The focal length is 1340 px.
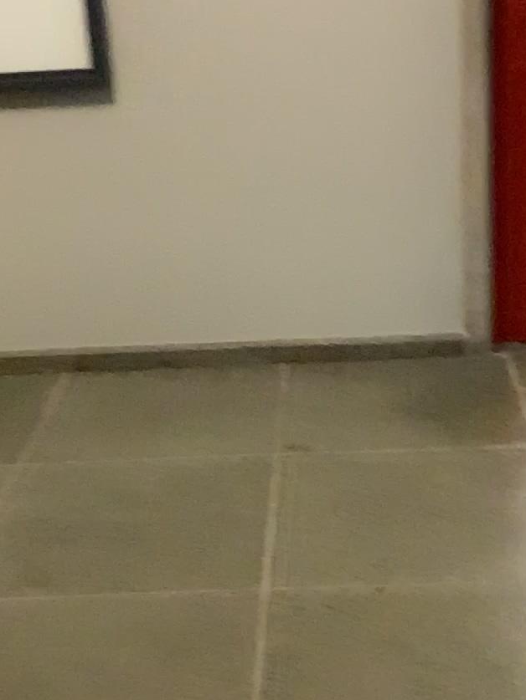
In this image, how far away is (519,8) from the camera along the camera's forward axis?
12.4 feet

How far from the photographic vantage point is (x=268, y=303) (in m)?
4.07

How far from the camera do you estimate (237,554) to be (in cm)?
292

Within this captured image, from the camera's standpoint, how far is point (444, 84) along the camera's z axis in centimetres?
385

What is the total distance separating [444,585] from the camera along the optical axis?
8.97 feet

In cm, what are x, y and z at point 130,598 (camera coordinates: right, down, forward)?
(-27, 52, 277)

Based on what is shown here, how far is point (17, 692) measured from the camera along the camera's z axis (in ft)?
8.14

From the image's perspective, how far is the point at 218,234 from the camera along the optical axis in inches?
157

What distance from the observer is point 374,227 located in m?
3.98

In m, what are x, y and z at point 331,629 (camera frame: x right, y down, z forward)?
(0.13, 0.55, 2.61)

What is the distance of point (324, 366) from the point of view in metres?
4.00

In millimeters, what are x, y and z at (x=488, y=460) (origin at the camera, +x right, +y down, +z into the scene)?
(556, 273, 3292)
